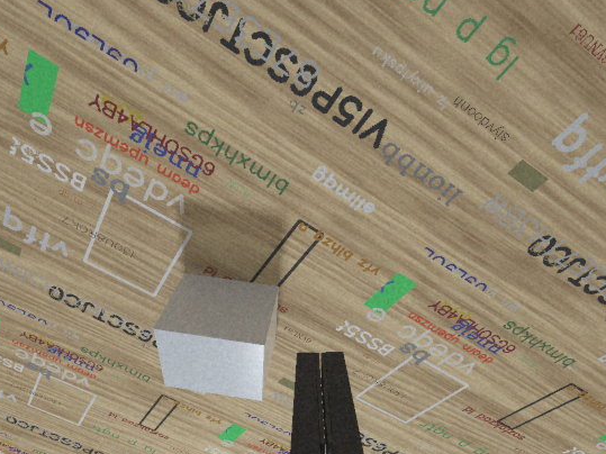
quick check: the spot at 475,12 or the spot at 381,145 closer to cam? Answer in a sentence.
Out of the spot at 475,12 and the spot at 381,145, closest to the camera is the spot at 475,12.
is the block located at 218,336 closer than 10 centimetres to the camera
nope
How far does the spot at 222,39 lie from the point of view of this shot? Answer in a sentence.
By my estimate, the spot at 222,39 is 16.5 centimetres from the camera.
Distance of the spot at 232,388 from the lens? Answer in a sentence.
By my estimate, the spot at 232,388 is 23.0 centimetres from the camera.
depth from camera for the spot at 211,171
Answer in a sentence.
The spot at 211,171 sits 20.2 centimetres from the camera.
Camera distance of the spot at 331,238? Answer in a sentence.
The spot at 331,238 is at a depth of 21.9 centimetres.
